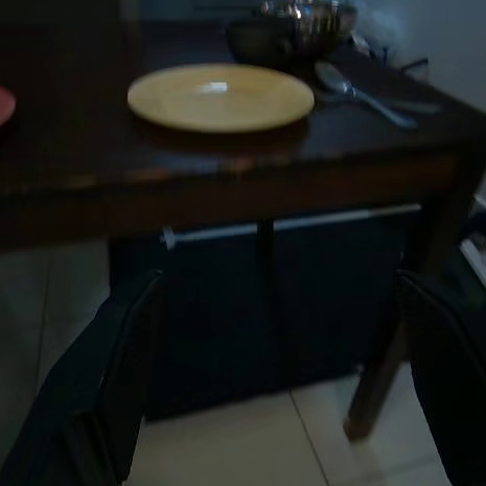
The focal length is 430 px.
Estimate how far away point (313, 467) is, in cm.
80.6
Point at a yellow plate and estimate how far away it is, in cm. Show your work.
Location: (203, 98)
Edges: (128, 98), (313, 98)
Apparent size = 313 - 128 = 185 px
Actual size ≈ 19.3 cm
Distance from the camera = focal length × actual size / apparent size = 430 × 19.3 / 185 = 44.9 cm
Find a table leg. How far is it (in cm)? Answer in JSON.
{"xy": [444, 213], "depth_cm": 49.8}
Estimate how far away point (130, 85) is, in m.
0.517
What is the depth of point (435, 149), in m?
0.421
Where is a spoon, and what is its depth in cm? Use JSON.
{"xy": [328, 73], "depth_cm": 54.2}
